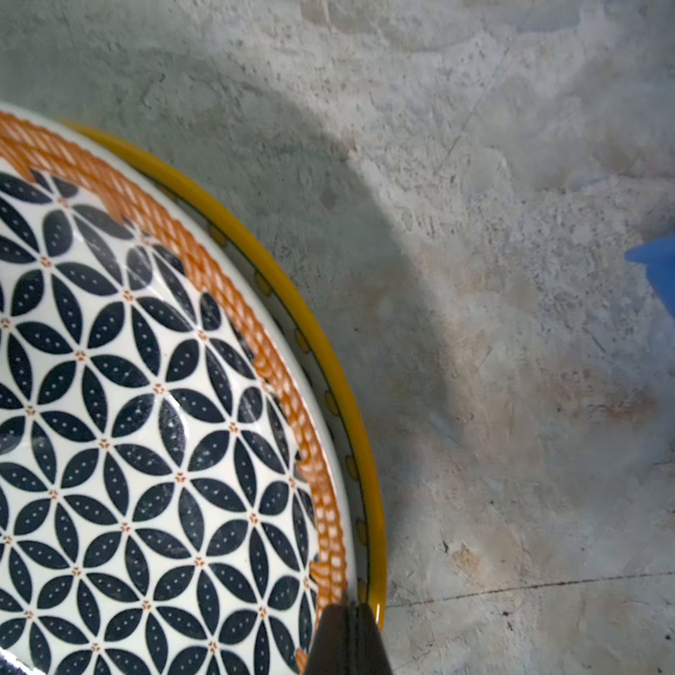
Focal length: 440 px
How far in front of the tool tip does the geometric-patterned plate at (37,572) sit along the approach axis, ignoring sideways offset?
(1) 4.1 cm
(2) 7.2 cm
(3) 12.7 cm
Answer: 1
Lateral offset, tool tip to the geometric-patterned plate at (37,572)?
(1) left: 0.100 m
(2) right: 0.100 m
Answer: 1
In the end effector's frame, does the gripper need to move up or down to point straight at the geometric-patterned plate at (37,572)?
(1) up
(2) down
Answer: 2
